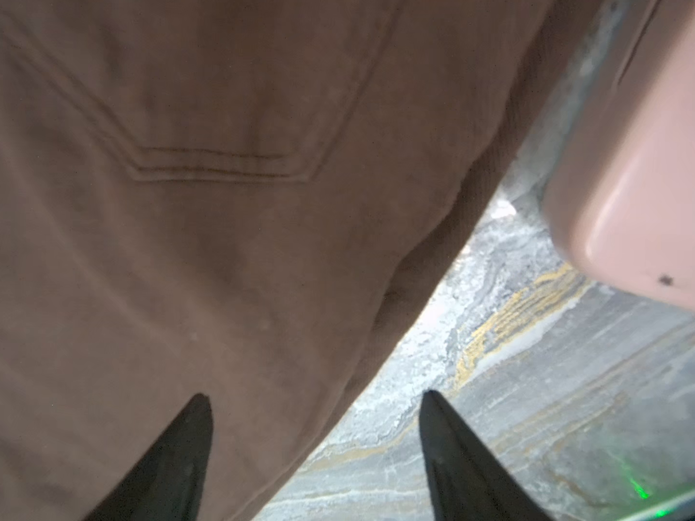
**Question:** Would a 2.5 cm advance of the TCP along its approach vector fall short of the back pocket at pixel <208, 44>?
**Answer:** Yep

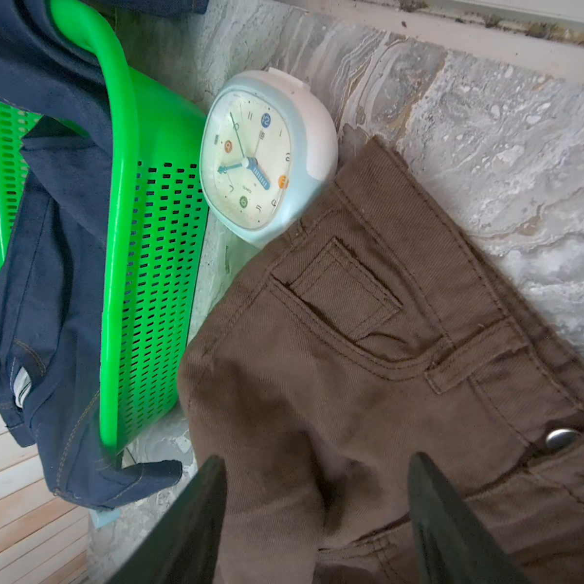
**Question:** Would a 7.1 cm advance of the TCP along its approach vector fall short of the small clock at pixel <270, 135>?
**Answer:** Yep

